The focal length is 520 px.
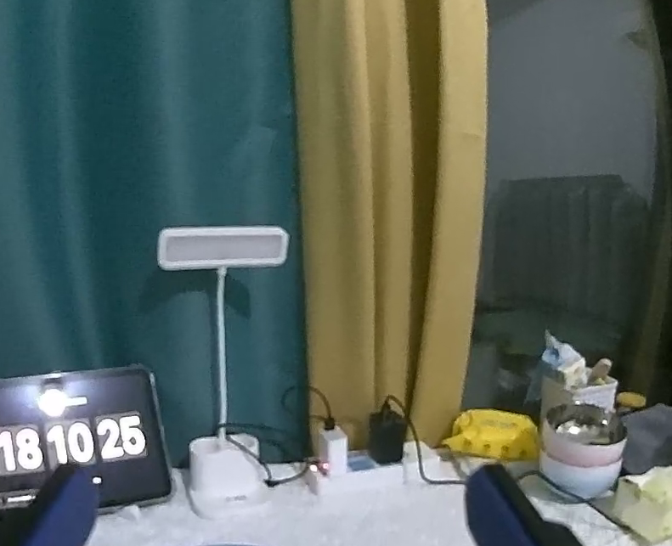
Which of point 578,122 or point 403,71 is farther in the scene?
point 578,122

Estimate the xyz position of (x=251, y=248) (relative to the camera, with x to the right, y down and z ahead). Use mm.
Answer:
(-99, -30, 610)

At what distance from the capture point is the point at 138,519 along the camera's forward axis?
54.6 cm

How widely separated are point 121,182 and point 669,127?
139.3 cm

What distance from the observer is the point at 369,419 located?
707 millimetres

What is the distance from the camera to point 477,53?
0.668m

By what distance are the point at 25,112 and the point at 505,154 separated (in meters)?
0.958

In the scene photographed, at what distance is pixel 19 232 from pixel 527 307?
1.070 metres

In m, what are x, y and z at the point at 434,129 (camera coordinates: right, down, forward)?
(0.135, -0.195, 0.683)

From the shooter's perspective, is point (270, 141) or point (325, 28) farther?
point (270, 141)

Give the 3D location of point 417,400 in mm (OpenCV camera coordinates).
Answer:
(122, 184, 743)

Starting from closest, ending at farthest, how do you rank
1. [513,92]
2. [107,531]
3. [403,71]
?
[107,531] < [403,71] < [513,92]

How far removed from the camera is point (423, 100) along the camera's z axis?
69.0cm

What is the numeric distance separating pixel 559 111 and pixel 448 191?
27.45 inches

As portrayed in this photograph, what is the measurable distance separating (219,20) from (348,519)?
66.5 cm

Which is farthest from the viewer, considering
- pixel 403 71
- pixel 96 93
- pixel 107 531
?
pixel 403 71

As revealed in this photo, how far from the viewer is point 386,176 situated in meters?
0.702

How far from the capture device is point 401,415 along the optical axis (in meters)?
0.762

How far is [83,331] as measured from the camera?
651 mm

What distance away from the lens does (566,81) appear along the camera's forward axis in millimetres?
1162

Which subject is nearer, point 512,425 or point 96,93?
point 96,93

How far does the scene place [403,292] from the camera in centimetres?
73.4

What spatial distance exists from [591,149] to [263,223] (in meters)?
0.964
